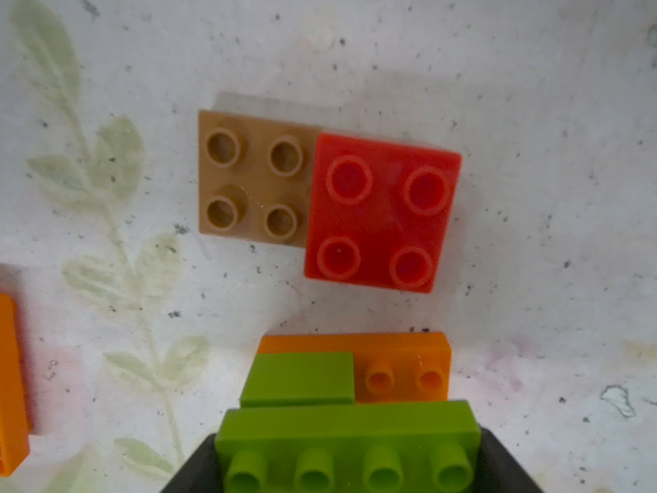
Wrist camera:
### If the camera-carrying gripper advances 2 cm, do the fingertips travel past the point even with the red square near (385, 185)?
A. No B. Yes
B

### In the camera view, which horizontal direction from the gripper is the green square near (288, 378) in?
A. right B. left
B

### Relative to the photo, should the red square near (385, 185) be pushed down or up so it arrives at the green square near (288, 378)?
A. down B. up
A

